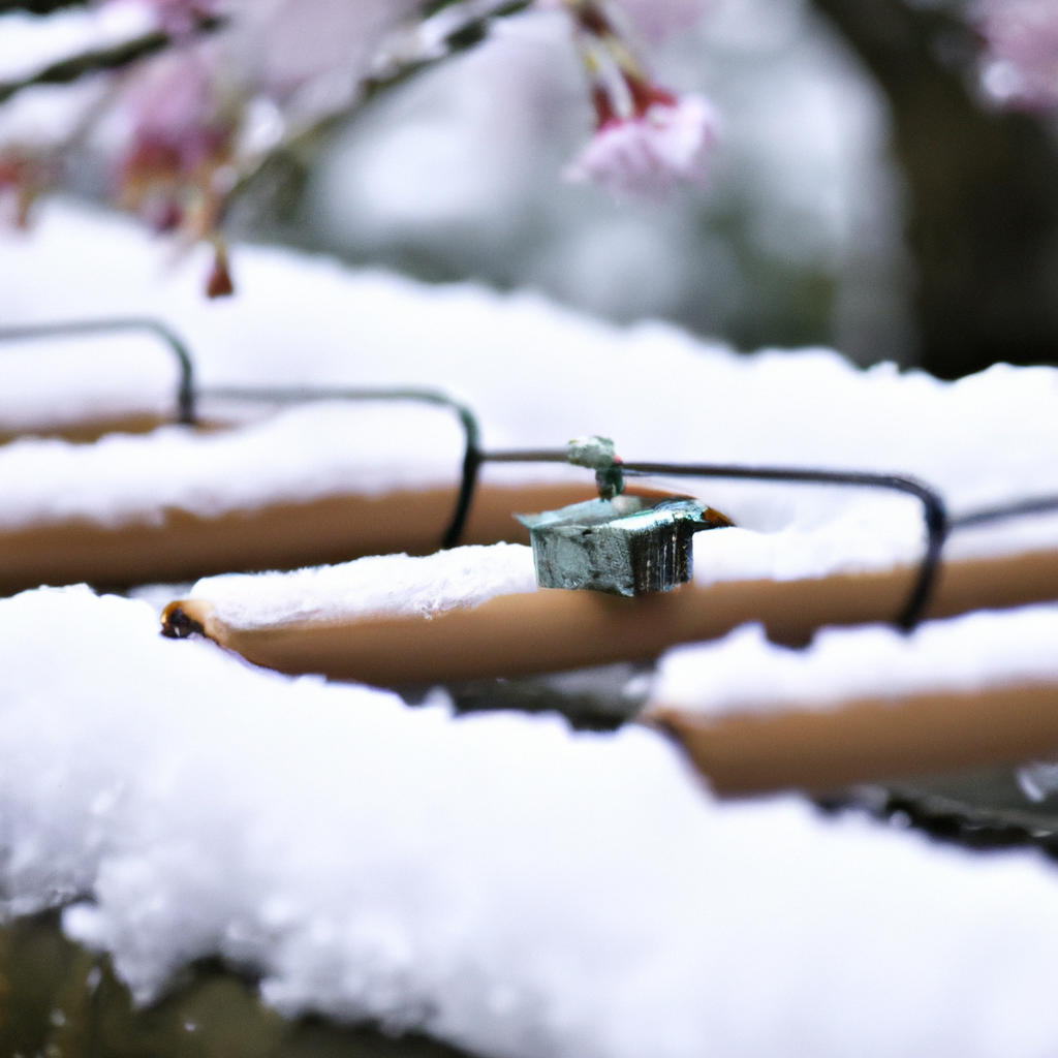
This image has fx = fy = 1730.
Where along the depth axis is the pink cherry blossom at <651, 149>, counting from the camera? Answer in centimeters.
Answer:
roughly 37.4 cm
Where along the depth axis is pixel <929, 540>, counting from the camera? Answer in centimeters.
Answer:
roughly 26.6 cm
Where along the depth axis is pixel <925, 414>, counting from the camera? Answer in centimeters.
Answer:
roughly 32.7 cm
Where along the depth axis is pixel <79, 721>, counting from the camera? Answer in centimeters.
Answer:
roughly 26.9 cm
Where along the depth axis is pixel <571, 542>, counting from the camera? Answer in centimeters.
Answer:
roughly 26.4 cm
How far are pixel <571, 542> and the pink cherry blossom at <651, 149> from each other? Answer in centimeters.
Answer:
roughly 14.0 cm
